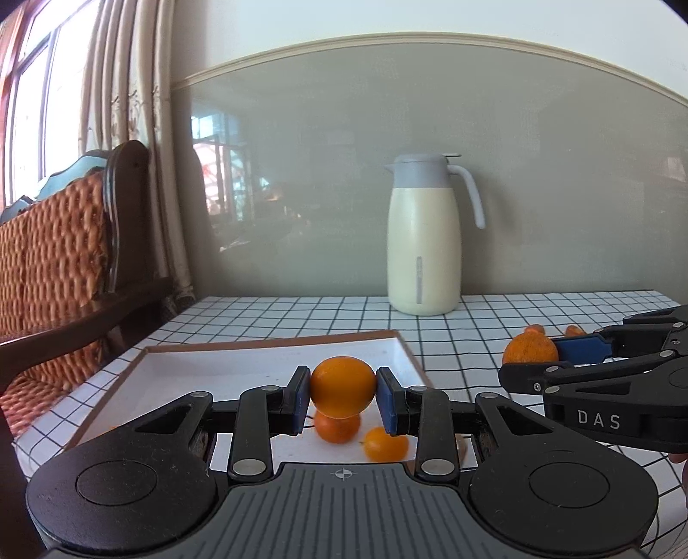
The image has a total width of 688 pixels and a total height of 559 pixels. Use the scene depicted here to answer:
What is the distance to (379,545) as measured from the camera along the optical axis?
4.0cm

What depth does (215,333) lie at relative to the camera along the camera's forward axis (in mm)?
521

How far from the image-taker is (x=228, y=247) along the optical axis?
718 mm

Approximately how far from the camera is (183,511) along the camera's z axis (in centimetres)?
4.4

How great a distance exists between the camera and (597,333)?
0.151 meters

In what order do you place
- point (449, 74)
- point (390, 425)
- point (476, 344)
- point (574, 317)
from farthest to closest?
point (449, 74) > point (574, 317) > point (476, 344) > point (390, 425)

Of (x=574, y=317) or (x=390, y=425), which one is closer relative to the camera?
(x=390, y=425)

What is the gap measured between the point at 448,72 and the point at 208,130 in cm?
55.4

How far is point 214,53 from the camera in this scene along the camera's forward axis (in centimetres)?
58.8

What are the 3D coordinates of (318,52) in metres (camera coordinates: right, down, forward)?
(-0.055, -0.529, 0.548)

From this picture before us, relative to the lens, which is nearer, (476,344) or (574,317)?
(476,344)

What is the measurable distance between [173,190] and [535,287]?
86.4 centimetres

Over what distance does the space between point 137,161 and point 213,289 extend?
0.375 meters

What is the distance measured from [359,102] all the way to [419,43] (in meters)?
0.198

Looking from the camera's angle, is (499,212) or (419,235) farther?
(499,212)

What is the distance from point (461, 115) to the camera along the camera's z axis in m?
0.548

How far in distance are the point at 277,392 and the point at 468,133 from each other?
2.111 feet

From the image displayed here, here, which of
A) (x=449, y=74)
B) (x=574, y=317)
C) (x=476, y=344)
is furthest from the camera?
(x=449, y=74)

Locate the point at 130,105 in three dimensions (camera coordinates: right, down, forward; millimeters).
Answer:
(-540, -484, 568)

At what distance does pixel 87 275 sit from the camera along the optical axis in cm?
54.1

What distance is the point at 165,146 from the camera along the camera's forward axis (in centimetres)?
61.7

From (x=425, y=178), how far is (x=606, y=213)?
1.572ft

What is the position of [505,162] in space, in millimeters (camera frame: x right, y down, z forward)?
(333, -277, 561)
